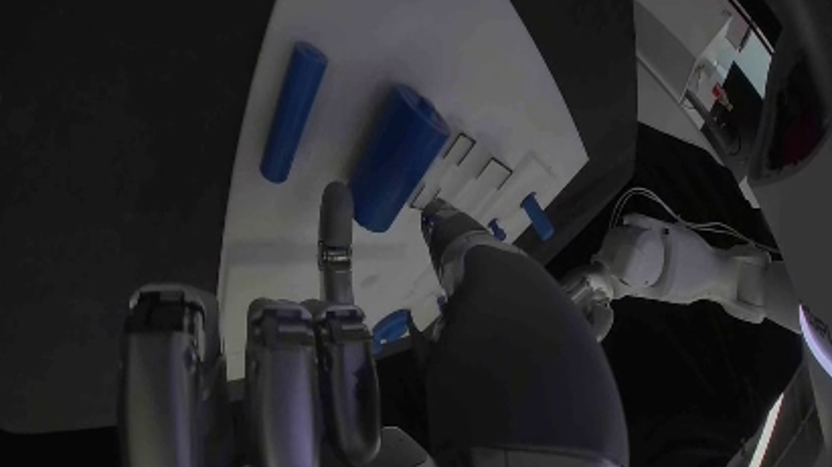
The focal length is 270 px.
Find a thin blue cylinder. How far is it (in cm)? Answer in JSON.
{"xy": [292, 110], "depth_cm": 9.2}
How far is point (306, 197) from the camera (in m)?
0.144
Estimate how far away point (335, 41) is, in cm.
9.0
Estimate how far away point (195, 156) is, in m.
0.102
